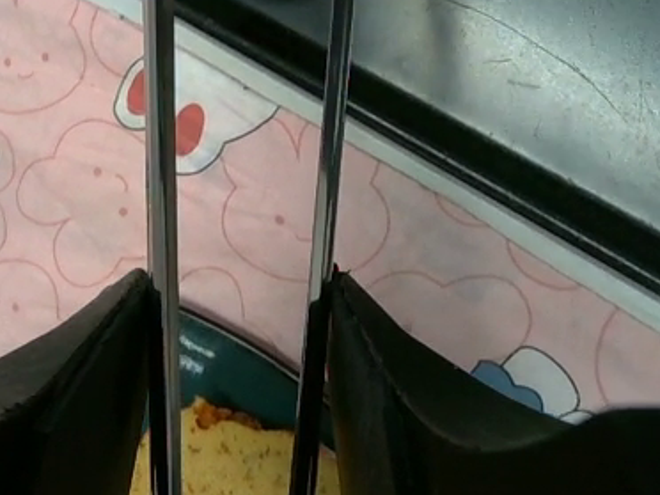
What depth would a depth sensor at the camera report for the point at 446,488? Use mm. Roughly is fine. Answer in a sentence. I'd estimate 52 mm.
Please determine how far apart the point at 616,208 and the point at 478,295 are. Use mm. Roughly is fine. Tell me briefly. 55 mm or so.
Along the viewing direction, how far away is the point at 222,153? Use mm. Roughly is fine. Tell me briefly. 276 mm.
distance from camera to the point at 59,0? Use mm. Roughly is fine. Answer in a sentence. It's roughly 290 mm from the lens.
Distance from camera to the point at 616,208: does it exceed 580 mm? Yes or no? No
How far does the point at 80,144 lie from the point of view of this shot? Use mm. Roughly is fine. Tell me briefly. Estimated at 294 mm.
